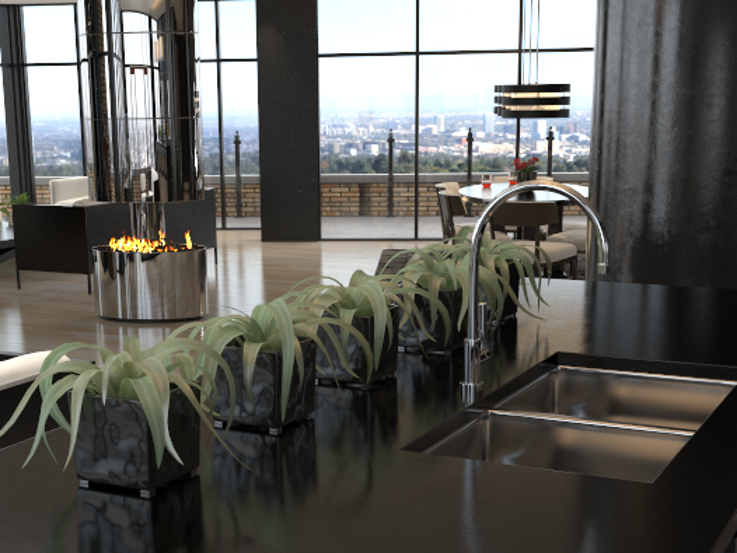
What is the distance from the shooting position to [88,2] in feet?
29.2

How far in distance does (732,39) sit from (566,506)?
10.7 ft

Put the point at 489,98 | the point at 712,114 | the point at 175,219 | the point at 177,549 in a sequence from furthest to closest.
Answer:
the point at 489,98 > the point at 175,219 > the point at 712,114 > the point at 177,549

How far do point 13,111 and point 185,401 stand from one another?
46.6ft

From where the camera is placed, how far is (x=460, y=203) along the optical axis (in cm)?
1039

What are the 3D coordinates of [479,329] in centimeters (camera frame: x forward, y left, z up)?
(251, -22, -11)

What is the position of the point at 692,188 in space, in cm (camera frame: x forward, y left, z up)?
(473, -120, 32)

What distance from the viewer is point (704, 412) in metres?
2.74

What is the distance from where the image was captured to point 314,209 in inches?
553

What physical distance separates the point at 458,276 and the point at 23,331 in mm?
6643

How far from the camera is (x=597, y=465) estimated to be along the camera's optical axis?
2.38 meters

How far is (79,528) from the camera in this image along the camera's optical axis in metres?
1.69

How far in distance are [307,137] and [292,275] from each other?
284cm

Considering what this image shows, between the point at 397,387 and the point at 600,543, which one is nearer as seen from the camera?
the point at 600,543

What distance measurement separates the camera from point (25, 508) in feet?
5.80

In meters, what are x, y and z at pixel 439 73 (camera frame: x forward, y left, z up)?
(13.85, -0.76, 2.19)

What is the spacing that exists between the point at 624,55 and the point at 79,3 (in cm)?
536

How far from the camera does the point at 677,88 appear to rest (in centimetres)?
468

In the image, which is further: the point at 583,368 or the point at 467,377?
the point at 583,368

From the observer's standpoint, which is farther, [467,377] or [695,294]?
[695,294]

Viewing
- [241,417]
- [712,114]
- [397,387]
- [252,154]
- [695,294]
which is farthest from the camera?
[252,154]

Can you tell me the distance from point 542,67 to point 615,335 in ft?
36.3

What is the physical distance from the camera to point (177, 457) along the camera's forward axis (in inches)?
69.8
